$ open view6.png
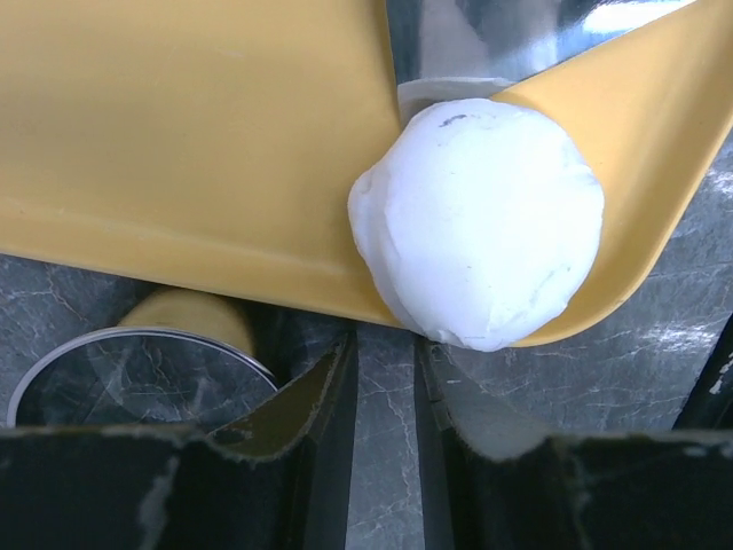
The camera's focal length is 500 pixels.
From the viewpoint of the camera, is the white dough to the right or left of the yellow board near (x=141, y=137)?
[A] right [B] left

A

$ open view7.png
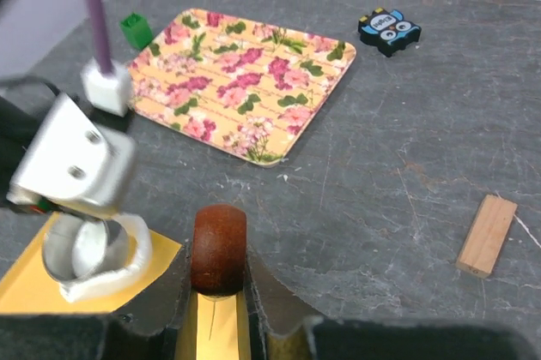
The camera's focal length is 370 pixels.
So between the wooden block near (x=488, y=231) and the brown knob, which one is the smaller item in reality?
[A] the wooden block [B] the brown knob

B

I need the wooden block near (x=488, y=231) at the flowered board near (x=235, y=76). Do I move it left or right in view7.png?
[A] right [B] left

B

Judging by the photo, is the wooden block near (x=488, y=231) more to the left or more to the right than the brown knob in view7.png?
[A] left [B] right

B

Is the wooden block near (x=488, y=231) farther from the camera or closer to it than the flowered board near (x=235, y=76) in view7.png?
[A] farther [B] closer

B

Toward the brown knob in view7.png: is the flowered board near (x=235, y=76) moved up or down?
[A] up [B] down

B

